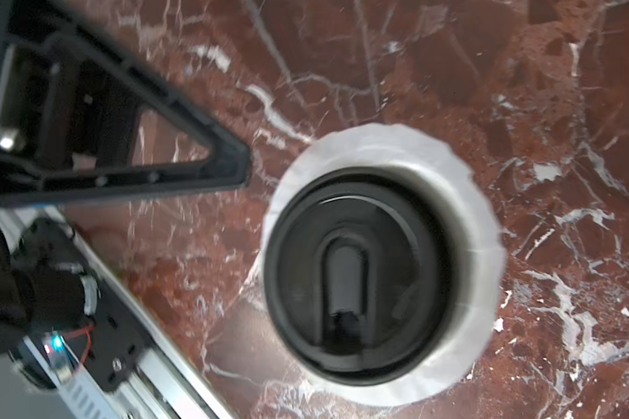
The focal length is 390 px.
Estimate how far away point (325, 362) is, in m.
0.155
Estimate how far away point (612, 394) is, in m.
0.301
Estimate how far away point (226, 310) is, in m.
0.382
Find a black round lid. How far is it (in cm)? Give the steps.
Location: (356, 275)
Endpoints: (306, 363), (411, 191)
Size in the image = √((411 − 306)² + (363 − 191)²) = 202 px
Actual size ≈ 7.9 cm
Distance = focal length × actual size ÷ size in the image = 390 × 7.9 ÷ 202 = 15.3 cm
